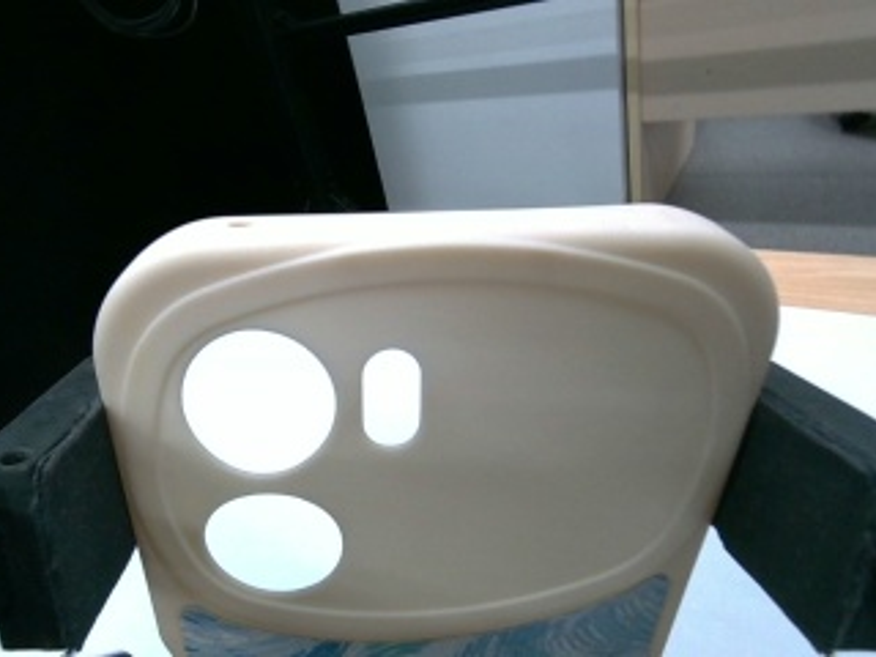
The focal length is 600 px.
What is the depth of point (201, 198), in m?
1.491
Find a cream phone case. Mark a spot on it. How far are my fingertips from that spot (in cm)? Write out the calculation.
Where the fingertips would meet: at (412, 362), depth ≈ 11.2 cm
Cream phone case: at (428, 398), depth ≈ 7.3 cm
Ahead = object depth − fingertip depth = 7.3 − 11.2 = -3.9 cm
Right of the fingertips ≈ -0.1 cm
Down from the fingertips ≈ 0.2 cm
Distance = √(ahead² + right² + down²) = √((-3.9)² + (-0.1)² + 0.2²) = 3.9 cm
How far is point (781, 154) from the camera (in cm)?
171.0
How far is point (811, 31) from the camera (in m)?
1.099
